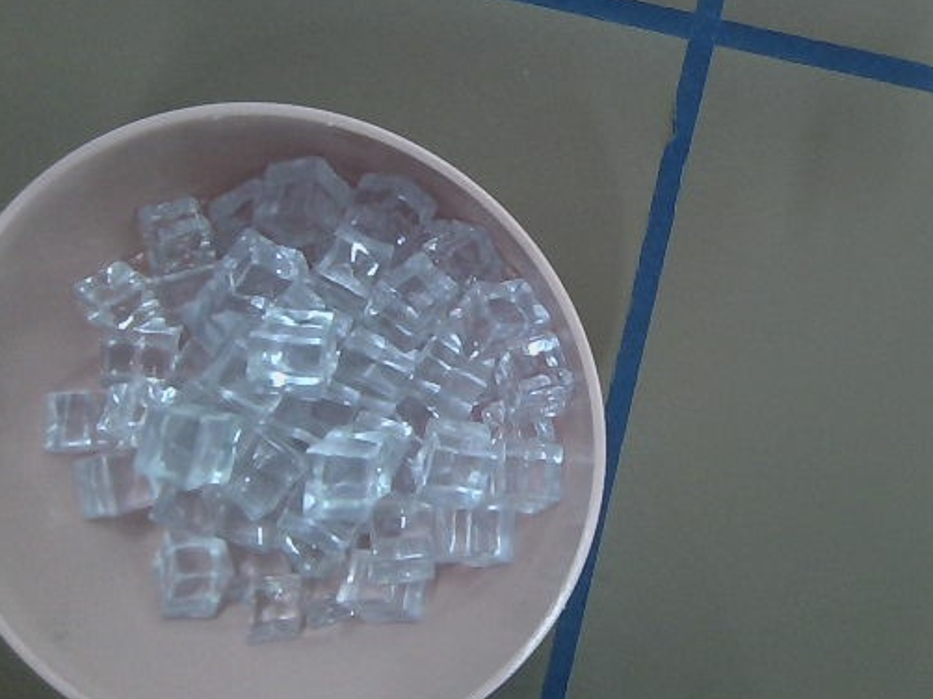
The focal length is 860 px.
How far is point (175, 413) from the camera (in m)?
0.27
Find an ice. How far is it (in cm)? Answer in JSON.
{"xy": [112, 489], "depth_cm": 30.0}
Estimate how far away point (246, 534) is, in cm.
30.3
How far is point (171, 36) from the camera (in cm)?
33.4
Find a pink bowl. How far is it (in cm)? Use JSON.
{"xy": [75, 595], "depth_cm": 28.5}
